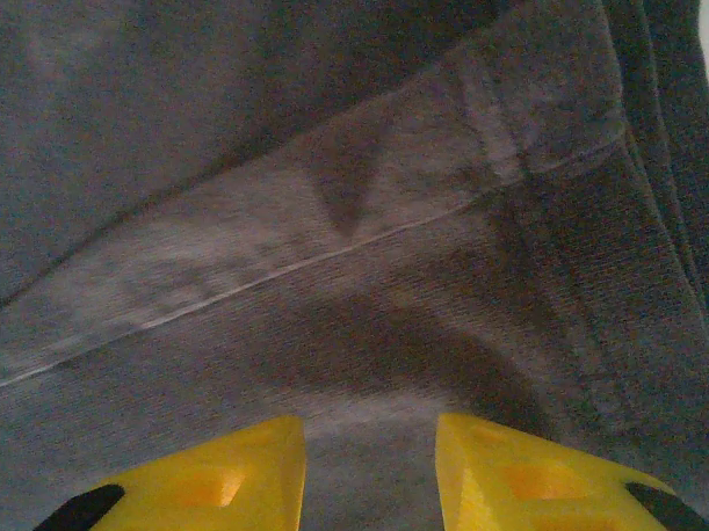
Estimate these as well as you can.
Input: What's the camera's distance to the stitched hem at (338,235)?
Output: 10.0 cm
Input: From where the camera stands, is the point at (240,335) or the point at (703,220) closer?
Output: the point at (703,220)
Input: So how far away from us is the point at (284,365) in this picture?
Output: 11.1 cm
Input: What is the depth value of the point at (281,138)?
Output: 9.9 cm
Input: Distance of the point at (196,204) from the lens?
Output: 10.6 cm
